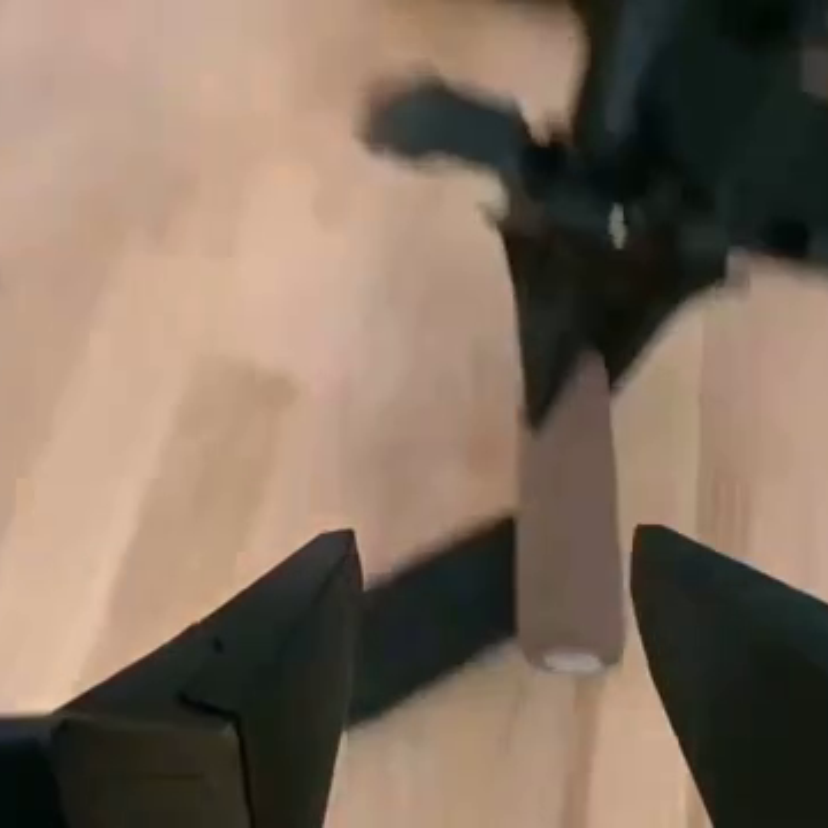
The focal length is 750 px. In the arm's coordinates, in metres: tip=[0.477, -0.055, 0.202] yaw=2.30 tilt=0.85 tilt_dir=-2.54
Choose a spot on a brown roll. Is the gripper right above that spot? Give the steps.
Brown roll: at (571, 583)
Going straight down, the gripper lands at: (386, 704)
Offset right in the picture ≈ 0.053 m
Offset up in the picture ≈ 0.031 m
Picture right, in the arm's axes = (cos(yaw), sin(yaw)) = (cos(2.30), sin(2.30)) = (-0.666, 0.746)
Picture up, in the arm's axes = (-sin(yaw), cos(yaw)) = (-0.746, -0.666)
Move = offset right × picture right + offset up × picture up = 0.053 × (-0.666, 0.746) + 0.031 × (-0.746, -0.666) = (-0.058, 0.019) m
New position = tip + move = (0.477, -0.055) + (-0.058, 0.019) = (0.419, -0.036) m
Length of the move = √((-0.058)² + 0.019²) = 0.061 m
Lined up (within 0.02 m)? 0.061 ≥ 0.02, so no
